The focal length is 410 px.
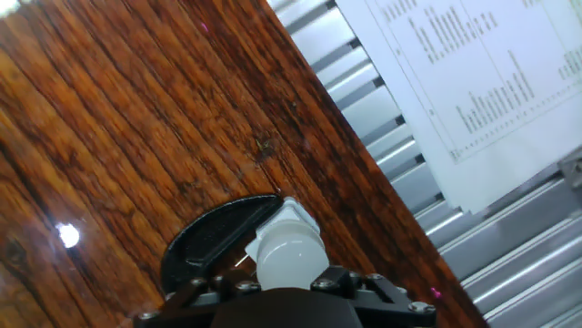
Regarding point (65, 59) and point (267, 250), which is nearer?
point (267, 250)

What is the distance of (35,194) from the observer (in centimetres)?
37.1

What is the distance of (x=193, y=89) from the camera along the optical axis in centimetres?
36.5

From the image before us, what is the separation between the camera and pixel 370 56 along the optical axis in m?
0.364

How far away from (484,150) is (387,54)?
12.3 centimetres

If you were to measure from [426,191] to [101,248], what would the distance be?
0.301m

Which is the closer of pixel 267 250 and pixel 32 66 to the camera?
pixel 267 250

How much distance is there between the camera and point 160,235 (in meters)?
0.376

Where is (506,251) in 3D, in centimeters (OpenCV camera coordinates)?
(19.7, 8.4, 38.4)

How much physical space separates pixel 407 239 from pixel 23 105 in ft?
1.198

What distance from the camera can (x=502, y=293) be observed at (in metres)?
0.387

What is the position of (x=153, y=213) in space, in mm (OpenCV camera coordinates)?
(-128, 48, 374)

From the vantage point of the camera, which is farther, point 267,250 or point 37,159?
point 37,159

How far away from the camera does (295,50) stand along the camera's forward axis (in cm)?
36.3

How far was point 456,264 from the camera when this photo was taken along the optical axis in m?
0.384

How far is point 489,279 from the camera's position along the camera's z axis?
38.6 centimetres

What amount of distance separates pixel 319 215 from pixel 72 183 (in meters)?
0.225

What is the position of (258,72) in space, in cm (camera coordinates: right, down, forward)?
(-3.1, -7.8, 36.4)

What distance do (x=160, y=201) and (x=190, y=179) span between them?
3.4cm

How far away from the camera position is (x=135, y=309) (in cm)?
38.2
